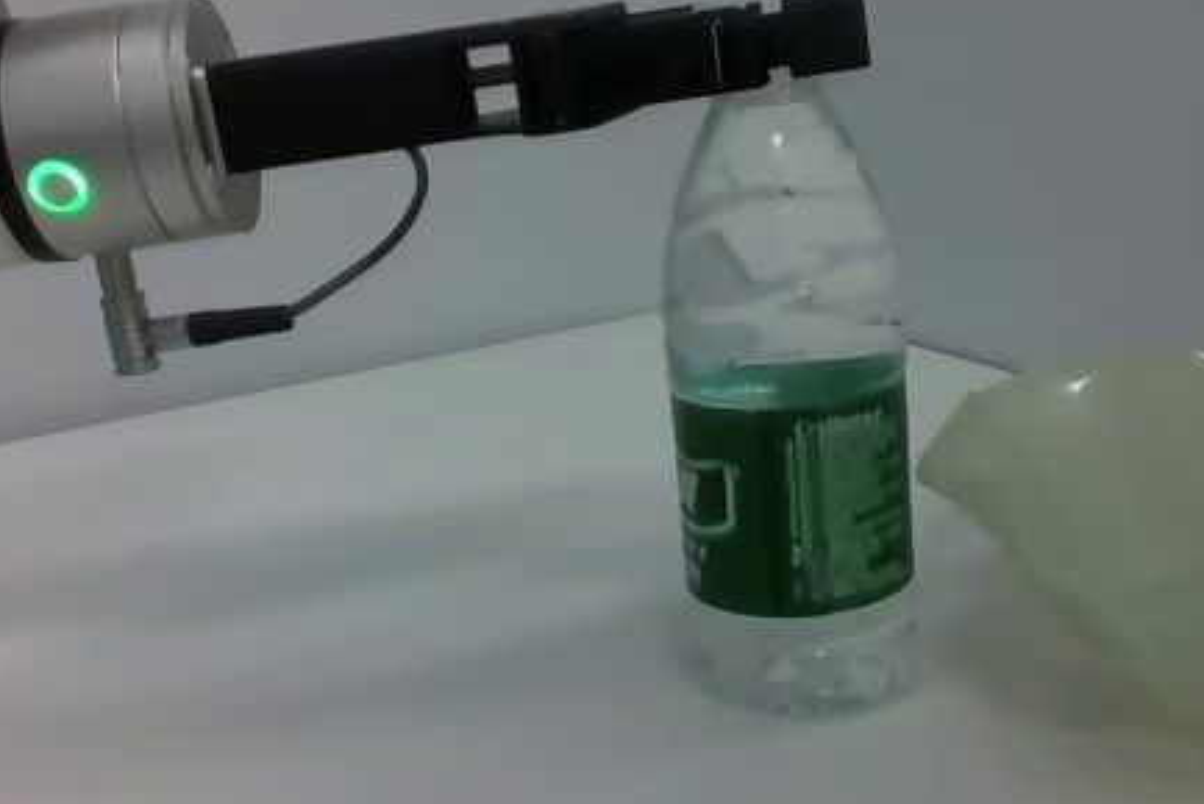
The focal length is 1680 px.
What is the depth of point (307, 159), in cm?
39.4
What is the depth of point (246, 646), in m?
0.505
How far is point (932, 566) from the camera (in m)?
0.520
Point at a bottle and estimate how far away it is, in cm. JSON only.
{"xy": [782, 312], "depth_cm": 39.5}
